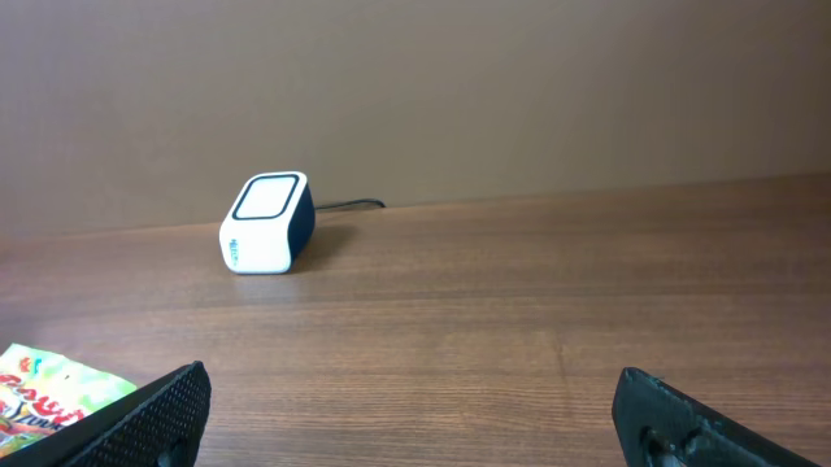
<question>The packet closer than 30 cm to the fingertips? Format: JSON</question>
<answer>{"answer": false}</answer>
